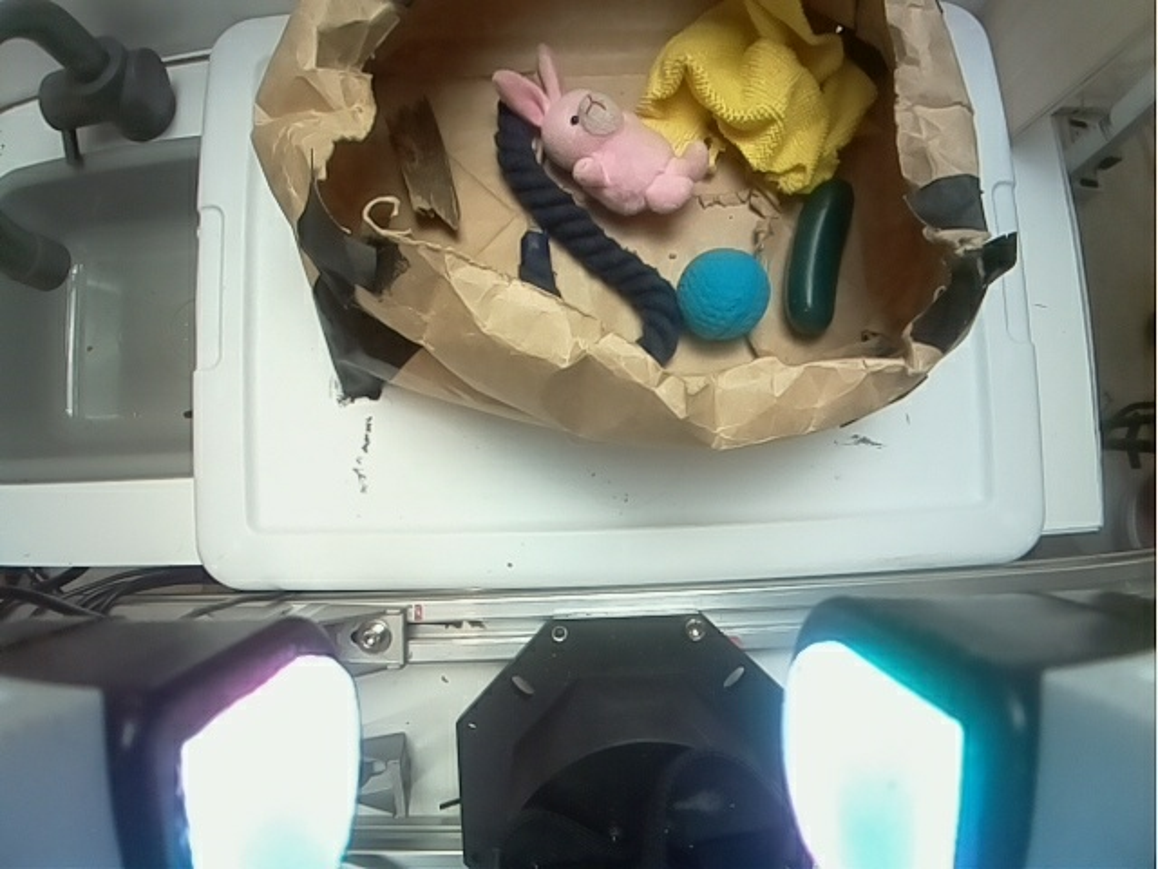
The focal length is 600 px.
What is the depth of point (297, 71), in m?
0.189
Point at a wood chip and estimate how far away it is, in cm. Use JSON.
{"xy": [427, 165], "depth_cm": 27.8}
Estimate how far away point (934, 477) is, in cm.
27.9
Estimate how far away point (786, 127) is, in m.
0.259
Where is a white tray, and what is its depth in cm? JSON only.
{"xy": [597, 525], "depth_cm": 27.9}
